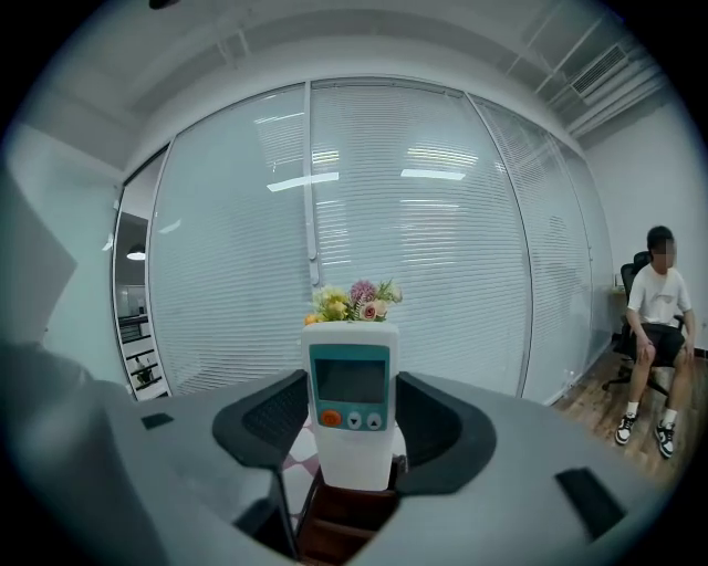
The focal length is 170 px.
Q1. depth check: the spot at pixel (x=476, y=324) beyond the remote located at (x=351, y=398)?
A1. yep

